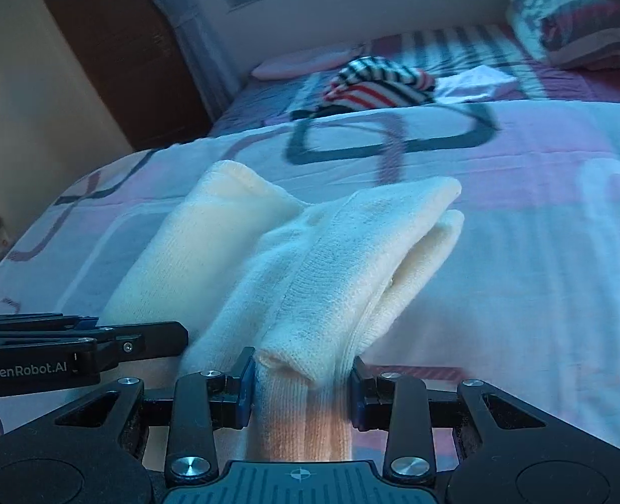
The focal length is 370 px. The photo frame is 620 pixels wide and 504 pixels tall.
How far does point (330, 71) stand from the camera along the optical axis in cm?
145.6

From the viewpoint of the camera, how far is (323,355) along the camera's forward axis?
0.116 m

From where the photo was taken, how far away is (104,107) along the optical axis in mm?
2314

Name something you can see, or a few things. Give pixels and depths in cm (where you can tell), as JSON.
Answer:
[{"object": "striped pillow", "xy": [586, 22]}, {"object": "striped garment", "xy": [375, 88], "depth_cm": 82.3}, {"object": "bed", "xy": [576, 282], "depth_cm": 20.5}, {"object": "cream knitted garment", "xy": [340, 268], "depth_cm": 13.4}]

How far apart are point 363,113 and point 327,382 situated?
1.389ft

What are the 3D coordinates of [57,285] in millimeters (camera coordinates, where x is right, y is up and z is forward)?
(-345, -42, 428)

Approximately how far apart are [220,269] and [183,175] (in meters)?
0.353

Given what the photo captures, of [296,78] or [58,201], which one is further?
[296,78]

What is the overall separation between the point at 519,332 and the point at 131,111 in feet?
8.919

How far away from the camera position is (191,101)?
2093 mm

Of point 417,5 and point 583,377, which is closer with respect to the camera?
point 583,377

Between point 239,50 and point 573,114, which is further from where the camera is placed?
point 239,50

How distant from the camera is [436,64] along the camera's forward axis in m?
1.182

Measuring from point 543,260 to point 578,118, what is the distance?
0.224m

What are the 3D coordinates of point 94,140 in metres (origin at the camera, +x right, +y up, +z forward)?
(-1.533, 0.818, 2.287)

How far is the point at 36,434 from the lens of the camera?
0.052m

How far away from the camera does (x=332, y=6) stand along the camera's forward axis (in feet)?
5.186

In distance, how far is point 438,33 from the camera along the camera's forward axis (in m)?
1.445
